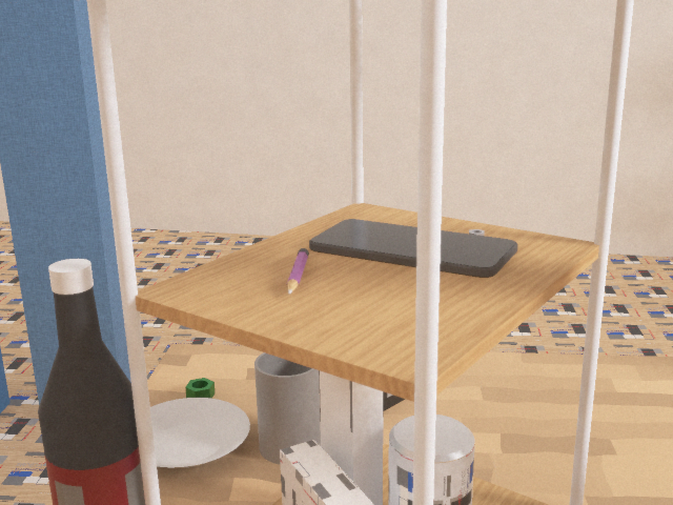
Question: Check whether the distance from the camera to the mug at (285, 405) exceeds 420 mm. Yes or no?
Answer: yes

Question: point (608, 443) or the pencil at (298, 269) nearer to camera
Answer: the pencil at (298, 269)

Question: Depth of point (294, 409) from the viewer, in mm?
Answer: 828 mm

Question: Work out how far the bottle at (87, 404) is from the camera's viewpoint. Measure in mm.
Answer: 580 mm

